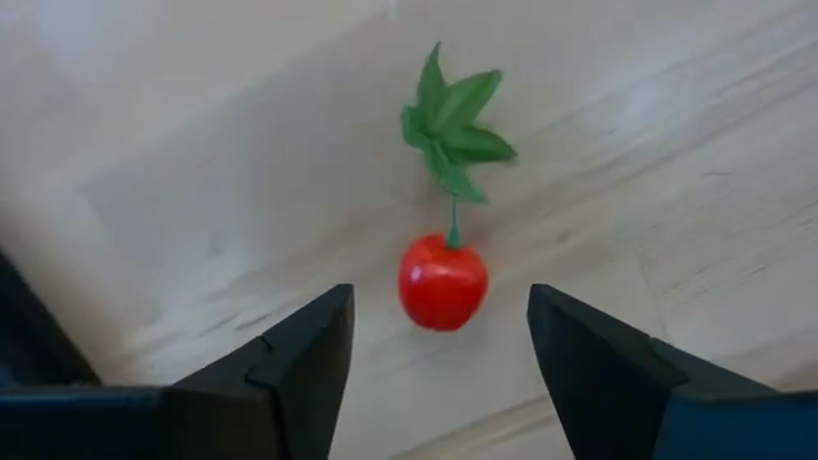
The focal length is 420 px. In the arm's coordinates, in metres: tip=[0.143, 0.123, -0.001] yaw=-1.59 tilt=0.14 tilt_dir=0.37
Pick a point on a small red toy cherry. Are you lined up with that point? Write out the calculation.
Small red toy cherry: pixel (442, 283)
Spot straight below the gripper: (450, 304)
Error right in the picture: about -0.002 m
Error up in the picture: about 0.006 m
Picture right, in the arm's axes = (cos(yaw), sin(yaw)) = (cos(-1.59), sin(-1.59)) = (-0.019, -1.000)
Picture up, in the arm's axes = (-sin(yaw), cos(yaw)) = (1.000, -0.019)
Move = error right * picture right + error up * picture up = -0.002 * (-0.019, -1.000) + 0.006 * (1.000, -0.019) = (0.006, 0.002) m
Target = tip + move = (0.143, 0.123) + (0.006, 0.002) = (0.149, 0.125) m
Length of the move = sqrt(0.006^2 + 0.002^2) = 0.006 m
Lined up (within 0.02 m)? 0.006 < 0.02, so yes
